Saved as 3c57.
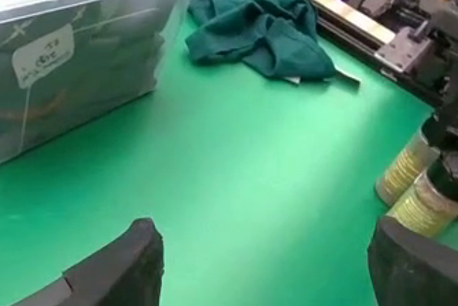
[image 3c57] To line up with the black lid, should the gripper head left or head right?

Right

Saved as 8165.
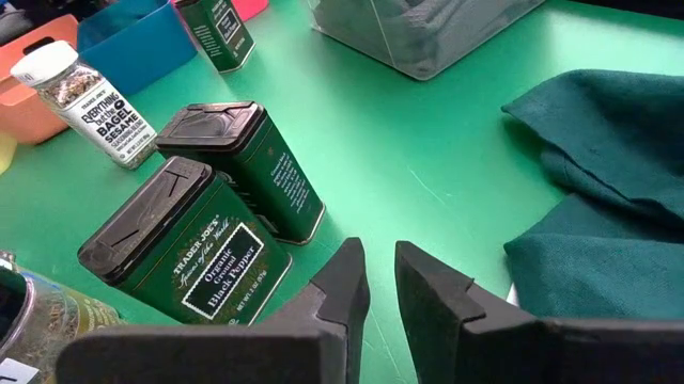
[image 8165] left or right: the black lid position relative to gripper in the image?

Left

